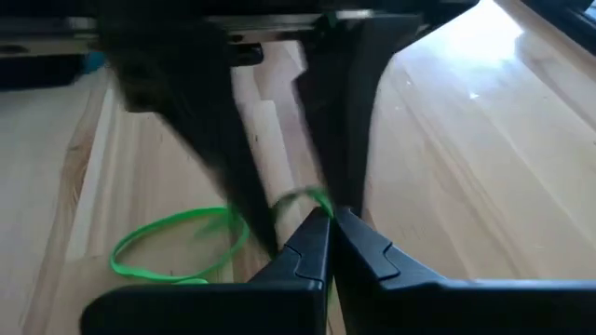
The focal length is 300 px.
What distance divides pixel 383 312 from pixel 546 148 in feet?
0.861

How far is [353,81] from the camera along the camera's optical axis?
108 mm

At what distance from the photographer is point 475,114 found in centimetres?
25.9

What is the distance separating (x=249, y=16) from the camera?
0.337 feet

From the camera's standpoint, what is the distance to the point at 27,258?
0.527ft

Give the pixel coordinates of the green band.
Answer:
(306,197)

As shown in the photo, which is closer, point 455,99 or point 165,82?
point 165,82

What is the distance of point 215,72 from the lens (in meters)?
0.084

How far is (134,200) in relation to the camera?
0.186m

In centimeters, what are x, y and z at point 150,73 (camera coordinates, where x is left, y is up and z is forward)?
(4.2, 2.6, 8.2)

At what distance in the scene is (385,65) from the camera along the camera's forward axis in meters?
0.111

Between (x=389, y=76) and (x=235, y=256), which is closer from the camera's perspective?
(x=235, y=256)

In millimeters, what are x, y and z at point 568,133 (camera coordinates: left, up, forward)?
(-224, 30, 254)

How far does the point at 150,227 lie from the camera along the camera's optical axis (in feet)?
0.572

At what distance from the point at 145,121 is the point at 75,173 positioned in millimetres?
58

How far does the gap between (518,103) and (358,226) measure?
0.270m

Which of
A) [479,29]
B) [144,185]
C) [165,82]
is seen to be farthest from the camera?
[479,29]

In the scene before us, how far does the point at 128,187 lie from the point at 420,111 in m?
0.229
